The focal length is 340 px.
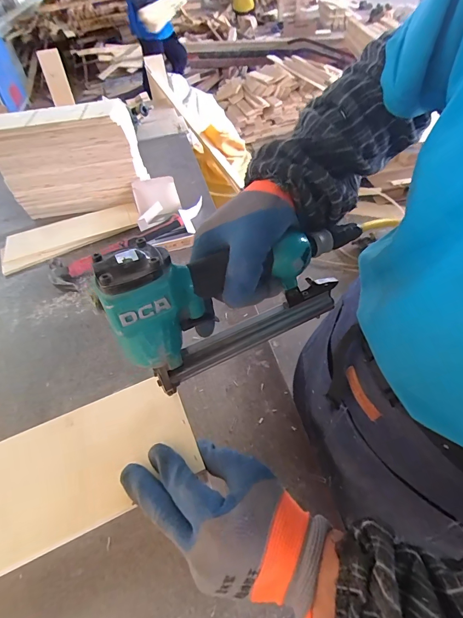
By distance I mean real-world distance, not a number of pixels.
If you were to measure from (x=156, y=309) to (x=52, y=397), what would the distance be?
44.5 cm

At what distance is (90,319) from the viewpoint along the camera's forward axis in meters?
0.711

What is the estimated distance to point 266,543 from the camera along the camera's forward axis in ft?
0.849

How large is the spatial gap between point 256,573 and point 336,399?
0.690 ft

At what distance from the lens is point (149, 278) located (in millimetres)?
250

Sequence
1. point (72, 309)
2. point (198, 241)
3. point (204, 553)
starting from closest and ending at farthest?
1. point (204, 553)
2. point (198, 241)
3. point (72, 309)

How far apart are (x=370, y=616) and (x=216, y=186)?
6.146 feet

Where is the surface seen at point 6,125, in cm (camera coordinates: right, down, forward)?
(-55.0, -44.9, 81.3)

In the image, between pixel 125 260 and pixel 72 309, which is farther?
pixel 72 309

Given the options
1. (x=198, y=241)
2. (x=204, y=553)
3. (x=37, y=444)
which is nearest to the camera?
(x=204, y=553)

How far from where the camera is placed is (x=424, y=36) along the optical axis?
282 millimetres

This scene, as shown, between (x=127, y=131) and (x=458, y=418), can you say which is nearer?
(x=458, y=418)

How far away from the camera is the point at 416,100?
318 mm

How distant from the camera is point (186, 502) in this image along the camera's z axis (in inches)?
10.86

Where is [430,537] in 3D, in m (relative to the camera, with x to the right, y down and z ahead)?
(0.230, 0.264, 0.406)

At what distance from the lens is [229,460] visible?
12.54 inches

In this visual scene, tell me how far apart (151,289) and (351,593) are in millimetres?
260

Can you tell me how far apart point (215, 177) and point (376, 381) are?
5.556ft

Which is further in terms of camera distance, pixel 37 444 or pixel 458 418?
pixel 37 444

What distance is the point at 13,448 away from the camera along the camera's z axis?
13.50 inches

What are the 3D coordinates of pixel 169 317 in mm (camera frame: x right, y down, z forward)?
(-51, 7, 278)

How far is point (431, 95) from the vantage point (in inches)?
12.69

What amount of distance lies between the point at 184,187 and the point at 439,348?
3.049 feet
